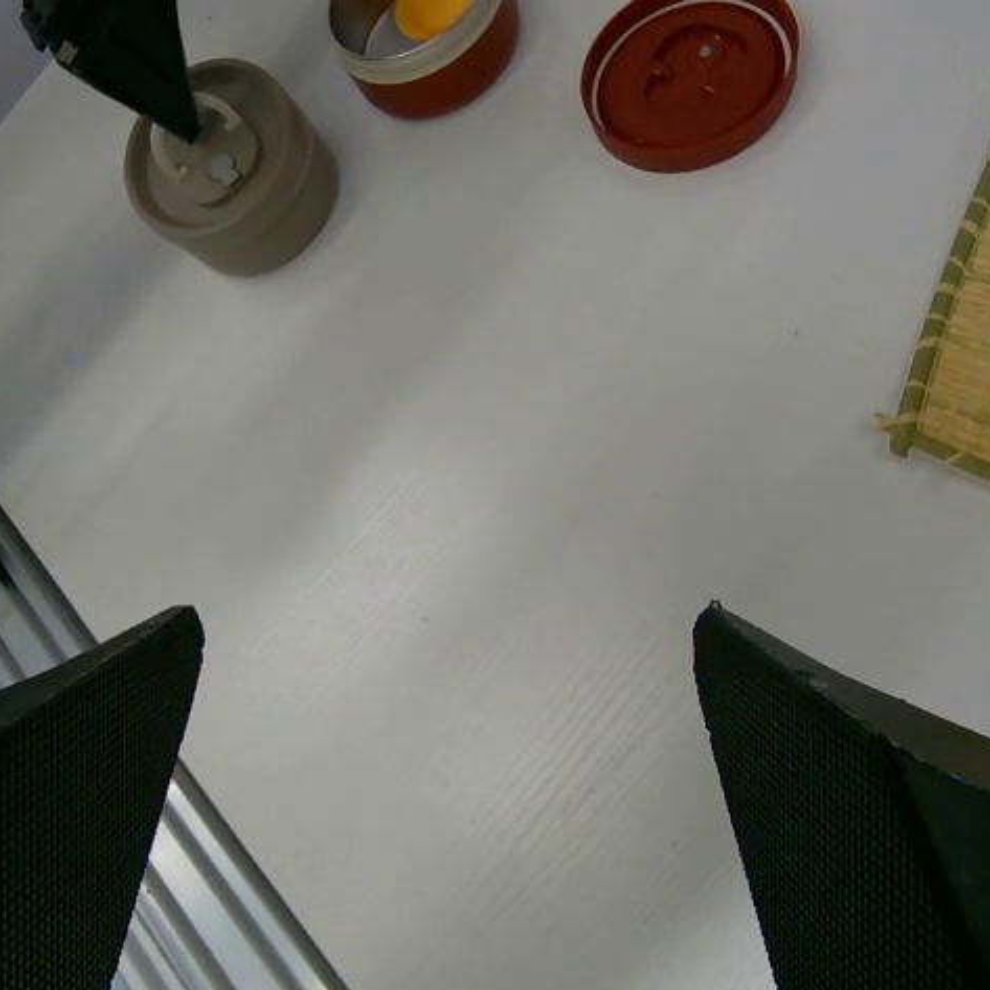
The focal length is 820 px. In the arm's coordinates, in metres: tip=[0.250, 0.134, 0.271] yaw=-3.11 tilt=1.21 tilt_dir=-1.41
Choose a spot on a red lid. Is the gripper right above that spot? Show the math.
Red lid: at (687, 78)
Where the gripper would land: (635, 713)
Gap right in the image ≈ 0.055 m
Gap up in the image ≈ 0.346 m
Image right, in the arm's axes = (cos(yaw), sin(yaw)) = (cos(-3.11), sin(-3.11)) = (-1.000, -0.032)
Image up, in the arm's axes = (-sin(yaw), cos(yaw)) = (0.032, -1.000)
Move = gap right × image right + gap up × image up = 0.055 × (-1.000, -0.032) + 0.346 × (0.032, -1.000) = (-0.044, -0.348) m
Target = tip + move = (0.250, 0.134) + (-0.044, -0.348) = (0.206, -0.214) m
Distance to move = √((-0.044)² + (-0.348)²) = 0.351 m
Lined up (within 0.02 m)? 0.351 ≥ 0.02, so no
